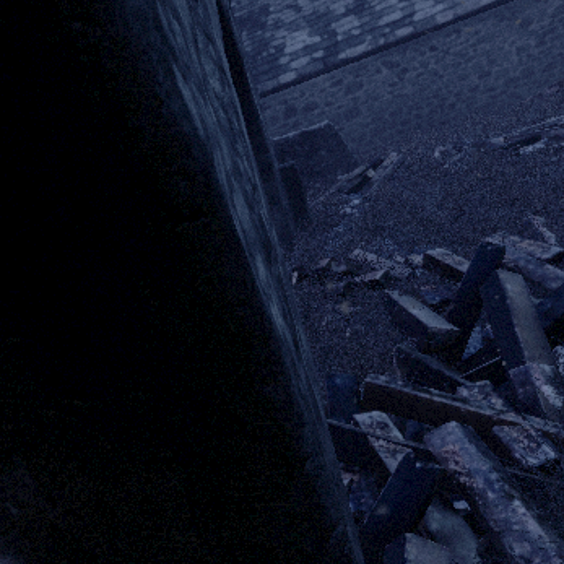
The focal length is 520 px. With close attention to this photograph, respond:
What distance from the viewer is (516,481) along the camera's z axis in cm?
273

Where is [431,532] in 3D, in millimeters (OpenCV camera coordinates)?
(704, 1229, 2591)

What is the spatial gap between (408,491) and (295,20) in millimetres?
15568

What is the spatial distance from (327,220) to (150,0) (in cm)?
919

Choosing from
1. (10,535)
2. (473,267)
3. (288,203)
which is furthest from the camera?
(288,203)

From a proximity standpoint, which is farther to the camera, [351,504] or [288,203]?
[288,203]

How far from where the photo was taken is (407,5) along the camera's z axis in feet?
50.1

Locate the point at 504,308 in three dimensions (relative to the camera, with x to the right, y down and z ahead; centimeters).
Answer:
(156, 22, 415)

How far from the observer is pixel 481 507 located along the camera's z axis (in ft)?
8.68

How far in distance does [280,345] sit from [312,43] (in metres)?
15.5

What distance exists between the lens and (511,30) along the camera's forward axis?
15247mm

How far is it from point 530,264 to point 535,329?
1.21 meters

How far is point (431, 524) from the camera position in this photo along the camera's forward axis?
2.63 m

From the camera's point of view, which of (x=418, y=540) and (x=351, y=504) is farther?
(x=351, y=504)

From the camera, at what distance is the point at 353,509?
2.90m

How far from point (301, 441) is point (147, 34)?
0.89m

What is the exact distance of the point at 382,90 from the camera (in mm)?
15243

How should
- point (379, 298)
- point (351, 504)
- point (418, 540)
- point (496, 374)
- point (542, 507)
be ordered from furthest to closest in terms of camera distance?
point (379, 298) > point (496, 374) > point (351, 504) > point (542, 507) > point (418, 540)

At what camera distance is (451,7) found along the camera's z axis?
49.0ft

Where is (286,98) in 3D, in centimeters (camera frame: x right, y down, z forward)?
(-3, -489, 1498)

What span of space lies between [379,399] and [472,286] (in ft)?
5.53

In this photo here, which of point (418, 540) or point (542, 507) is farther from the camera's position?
point (542, 507)

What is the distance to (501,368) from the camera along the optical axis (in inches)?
162
